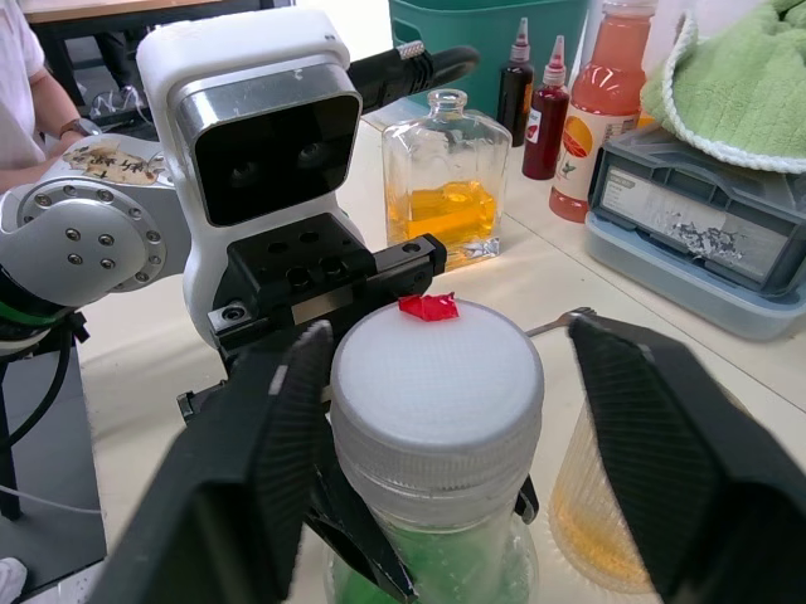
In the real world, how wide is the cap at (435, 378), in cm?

About 3.9 centimeters across.

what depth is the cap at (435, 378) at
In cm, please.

Somewhere near 9.3 centimeters.

